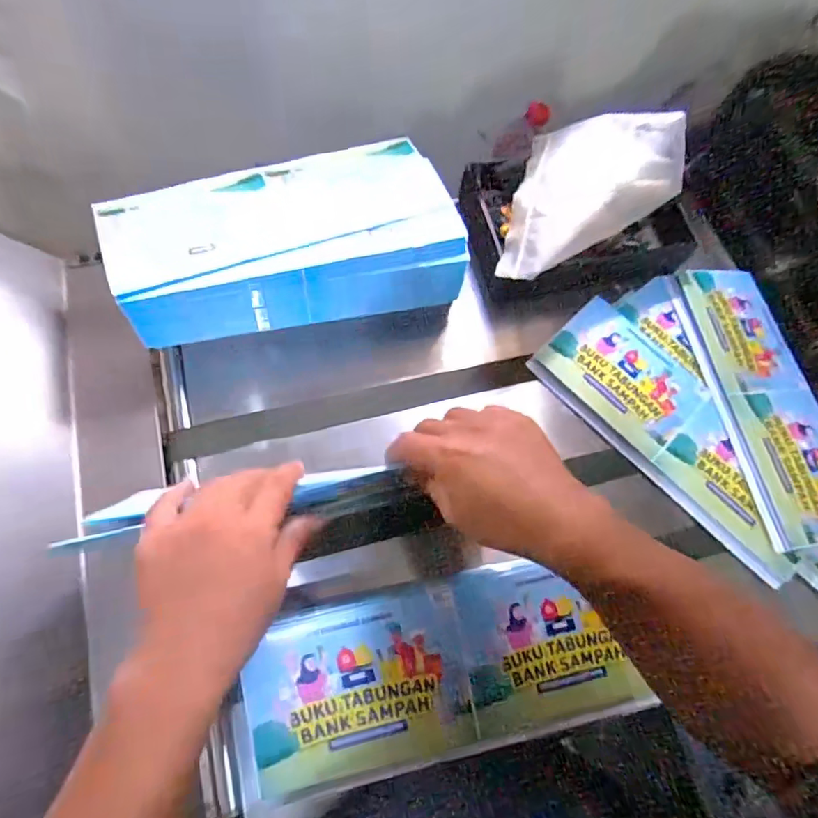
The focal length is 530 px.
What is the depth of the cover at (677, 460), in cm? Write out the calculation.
Edge pixels: (544, 345), (796, 570)
Actual size ≈ 33.3 cm
Apparent size = sqrt((796 - 544)^2 + (570 - 345)^2) = 338 px
Depth = focal length * actual size / apparent size = 530 * 33.3 / 338 = 52.2 cm
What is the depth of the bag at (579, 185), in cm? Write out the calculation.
Edge pixels: (496, 275), (684, 112)
Actual size ≈ 24.5 cm
Apparent size = sqrt((684 - 496)^2 + (275 - 112)^2) = 249 px
Depth = focal length * actual size / apparent size = 530 * 24.5 / 249 = 52.1 cm
